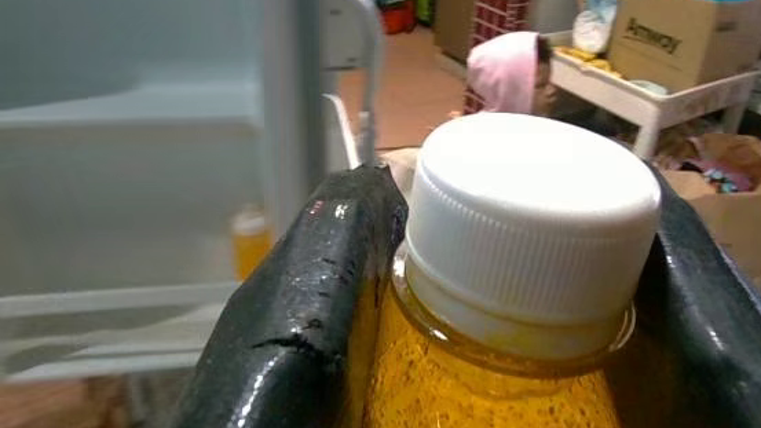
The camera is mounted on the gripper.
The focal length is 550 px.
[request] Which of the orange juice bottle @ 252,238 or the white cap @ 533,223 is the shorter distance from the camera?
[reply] white cap
